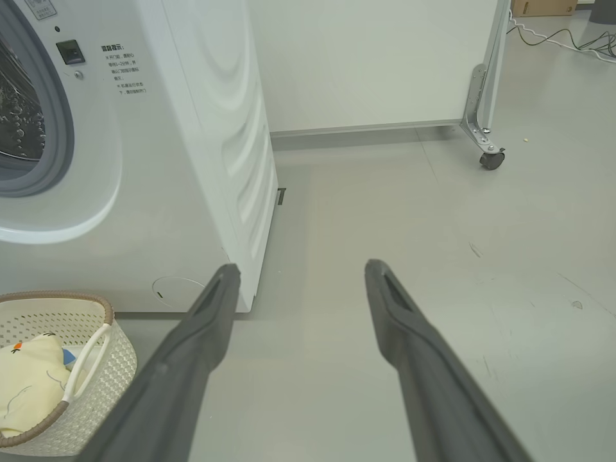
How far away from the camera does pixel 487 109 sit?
3.101ft

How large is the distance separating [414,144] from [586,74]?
38.71 inches

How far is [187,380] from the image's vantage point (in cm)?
7.1

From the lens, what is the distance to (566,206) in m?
0.746

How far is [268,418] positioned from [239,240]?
27.0cm

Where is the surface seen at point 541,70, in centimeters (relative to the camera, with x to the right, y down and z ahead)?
(104.1, -71.8, 140.8)

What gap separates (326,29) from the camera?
2.670 ft

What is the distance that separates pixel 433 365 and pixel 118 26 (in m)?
0.352

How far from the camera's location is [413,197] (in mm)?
826

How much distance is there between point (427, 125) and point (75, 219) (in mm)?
935

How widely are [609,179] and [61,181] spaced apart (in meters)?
1.170

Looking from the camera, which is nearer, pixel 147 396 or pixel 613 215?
pixel 147 396

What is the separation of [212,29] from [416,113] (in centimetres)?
70.8

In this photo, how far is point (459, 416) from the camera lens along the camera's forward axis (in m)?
0.062

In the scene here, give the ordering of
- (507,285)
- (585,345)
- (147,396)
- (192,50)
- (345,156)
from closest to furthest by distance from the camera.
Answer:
(147,396) < (192,50) < (585,345) < (507,285) < (345,156)

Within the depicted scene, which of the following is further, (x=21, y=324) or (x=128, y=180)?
(x=21, y=324)

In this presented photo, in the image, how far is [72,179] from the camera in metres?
0.416

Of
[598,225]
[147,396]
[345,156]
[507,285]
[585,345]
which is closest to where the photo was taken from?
[147,396]

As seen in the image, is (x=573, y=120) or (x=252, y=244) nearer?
(x=252, y=244)

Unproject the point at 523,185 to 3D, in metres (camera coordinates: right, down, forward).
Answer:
(0.553, -0.117, 0.822)

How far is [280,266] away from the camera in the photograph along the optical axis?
69.3 centimetres

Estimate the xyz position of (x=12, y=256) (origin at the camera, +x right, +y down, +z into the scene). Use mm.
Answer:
(-485, 42, 506)

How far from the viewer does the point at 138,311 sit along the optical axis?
598 millimetres
